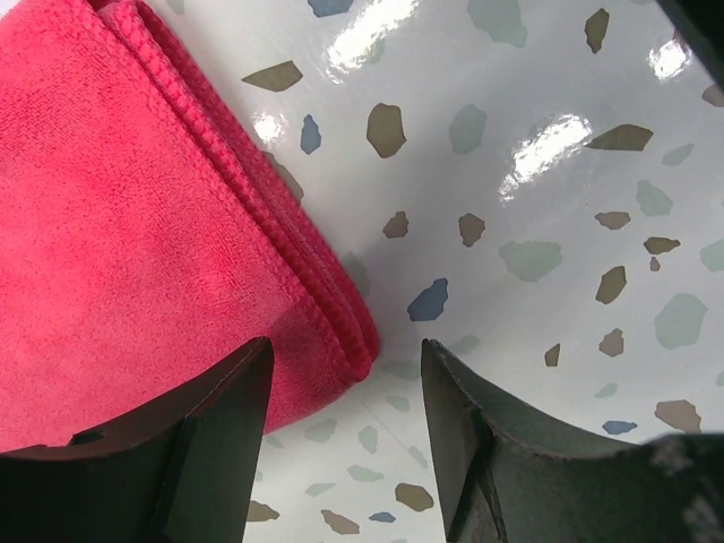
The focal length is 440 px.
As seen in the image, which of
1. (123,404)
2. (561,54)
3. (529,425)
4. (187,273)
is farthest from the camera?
(123,404)

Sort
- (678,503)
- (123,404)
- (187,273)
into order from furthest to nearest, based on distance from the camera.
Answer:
(123,404)
(187,273)
(678,503)

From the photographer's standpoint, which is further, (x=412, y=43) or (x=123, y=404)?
(x=123, y=404)

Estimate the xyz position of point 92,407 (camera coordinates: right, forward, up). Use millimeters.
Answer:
(-114, 180, -55)

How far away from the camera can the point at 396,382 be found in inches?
6.76

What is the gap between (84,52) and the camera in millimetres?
120

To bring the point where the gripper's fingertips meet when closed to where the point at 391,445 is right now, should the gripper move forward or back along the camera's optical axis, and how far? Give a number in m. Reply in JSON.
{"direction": "forward", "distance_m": 0.036}

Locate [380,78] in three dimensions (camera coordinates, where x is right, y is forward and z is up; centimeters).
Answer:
(0.3, 13.0, 5.8)

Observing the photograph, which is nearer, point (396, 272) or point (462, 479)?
point (462, 479)

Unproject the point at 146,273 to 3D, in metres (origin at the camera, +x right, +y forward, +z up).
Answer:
(-0.077, 0.151, 0.001)

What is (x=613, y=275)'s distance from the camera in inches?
5.68

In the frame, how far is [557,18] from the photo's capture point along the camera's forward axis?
0.389 feet

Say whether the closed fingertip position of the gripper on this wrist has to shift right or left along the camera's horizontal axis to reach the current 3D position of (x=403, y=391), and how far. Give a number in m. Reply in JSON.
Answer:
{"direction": "right", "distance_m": 0.021}

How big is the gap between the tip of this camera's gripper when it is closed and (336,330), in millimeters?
6

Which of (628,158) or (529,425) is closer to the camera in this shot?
(529,425)

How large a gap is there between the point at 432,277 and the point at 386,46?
74mm

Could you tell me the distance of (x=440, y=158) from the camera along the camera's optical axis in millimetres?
137

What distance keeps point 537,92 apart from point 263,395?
0.121m

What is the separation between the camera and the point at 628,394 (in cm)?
16.1

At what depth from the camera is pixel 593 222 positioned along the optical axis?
0.139 metres

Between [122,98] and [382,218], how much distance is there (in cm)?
8.5

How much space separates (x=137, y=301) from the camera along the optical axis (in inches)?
6.15

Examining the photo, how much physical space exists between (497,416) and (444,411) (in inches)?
1.01

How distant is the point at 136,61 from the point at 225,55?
2.5 cm

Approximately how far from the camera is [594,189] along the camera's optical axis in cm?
13.5

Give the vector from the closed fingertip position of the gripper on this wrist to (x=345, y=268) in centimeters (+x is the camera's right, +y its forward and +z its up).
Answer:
(0.0, 0.7, 2.7)

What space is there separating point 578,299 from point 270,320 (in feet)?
0.345
